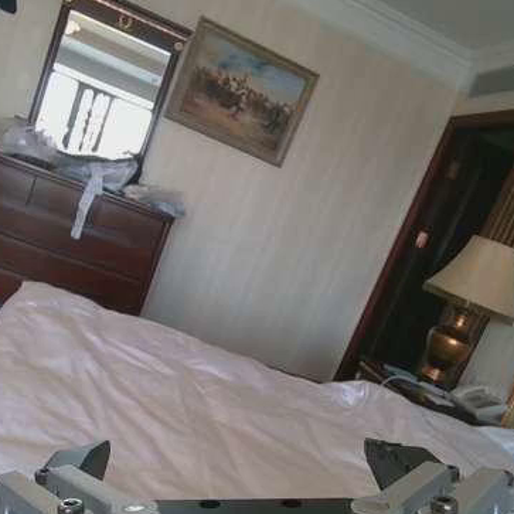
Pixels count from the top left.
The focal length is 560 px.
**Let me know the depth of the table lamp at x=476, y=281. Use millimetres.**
2529 mm

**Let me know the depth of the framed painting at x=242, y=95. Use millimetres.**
3470 mm

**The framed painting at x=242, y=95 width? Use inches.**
31.9 in

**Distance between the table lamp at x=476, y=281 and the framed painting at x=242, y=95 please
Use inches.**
72.8 in

